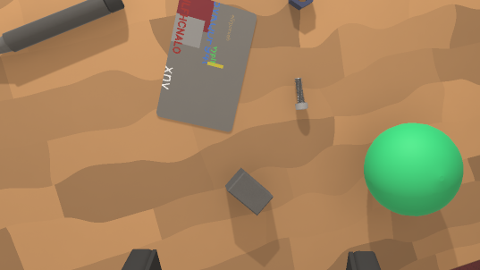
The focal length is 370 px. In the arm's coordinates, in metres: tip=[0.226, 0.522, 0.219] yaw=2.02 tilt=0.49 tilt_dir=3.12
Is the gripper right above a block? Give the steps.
Block: pixel (248, 191)
Spot straight below the gripper: (221, 178)
Offset right in the picture ≈ 0.018 m
Offset up in the picture ≈ -0.007 m
Picture right, in the arm's axes = (cos(yaw), sin(yaw)) = (cos(2.02), sin(2.02)) = (-0.434, 0.901)
Picture up, in the arm's axes = (-sin(yaw), cos(yaw)) = (-0.901, -0.434)
Move = offset right × picture right + offset up × picture up = 0.018 × (-0.434, 0.901) + (-0.007) × (-0.901, -0.434) = (-0.002, 0.019) m
New position = tip + move = (0.226, 0.522) + (-0.002, 0.019) = (0.224, 0.541) m
Distance to move = √((-0.002)² + 0.019²) = 0.019 m
Lined up (within 0.02 m)? 0.019 < 0.02, so yes
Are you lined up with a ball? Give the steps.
Ball: pixel (413, 169)
Spot straight below the gripper: (221, 178)
Offset right in the picture ≈ 0.117 m
Offset up in the picture ≈ 0.012 m
Picture right, in the arm's axes = (cos(yaw), sin(yaw)) = (cos(2.02), sin(2.02)) = (-0.434, 0.901)
Picture up, in the arm's axes = (-sin(yaw), cos(yaw)) = (-0.901, -0.434)
Move = offset right × picture right + offset up × picture up = 0.117 × (-0.434, 0.901) + 0.012 × (-0.901, -0.434) = (-0.062, 0.100) m
New position = tip + move = (0.226, 0.522) + (-0.062, 0.100) = (0.164, 0.622) m
Distance to move = √((-0.062)² + 0.100²) = 0.118 m
Lined up (within 0.02 m)? 0.118 ≥ 0.02, so no
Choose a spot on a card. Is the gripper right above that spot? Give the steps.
Card: pixel (206, 63)
Spot straight below the gripper: (221, 178)
Offset right in the picture ≈ -0.009 m
Offset up in the picture ≈ 0.083 m
Picture right, in the arm's axes = (cos(yaw), sin(yaw)) = (cos(2.02), sin(2.02)) = (-0.434, 0.901)
Picture up, in the arm's axes = (-sin(yaw), cos(yaw)) = (-0.901, -0.434)
Move = offset right × picture right + offset up × picture up = -0.009 × (-0.434, 0.901) + 0.083 × (-0.901, -0.434) = (-0.071, -0.044) m
New position = tip + move = (0.226, 0.522) + (-0.071, -0.044) = (0.155, 0.478) m
Distance to move = √((-0.071)² + (-0.044)²) = 0.084 m
Lined up (within 0.02 m)? 0.084 ≥ 0.02, so no
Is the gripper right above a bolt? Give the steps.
Bolt: pixel (300, 96)
Spot straight below the gripper: (221, 178)
Offset right in the picture ≈ 0.059 m
Offset up in the picture ≈ 0.059 m
Picture right, in the arm's axes = (cos(yaw), sin(yaw)) = (cos(2.02), sin(2.02)) = (-0.434, 0.901)
Picture up, in the arm's axes = (-sin(yaw), cos(yaw)) = (-0.901, -0.434)
Move = offset right × picture right + offset up × picture up = 0.059 × (-0.434, 0.901) + 0.059 × (-0.901, -0.434) = (-0.079, 0.028) m
New position = tip + move = (0.226, 0.522) + (-0.079, 0.028) = (0.147, 0.550) m
Distance to move = √((-0.079)² + 0.028²) = 0.084 m
Lined up (within 0.02 m)? 0.084 ≥ 0.02, so no
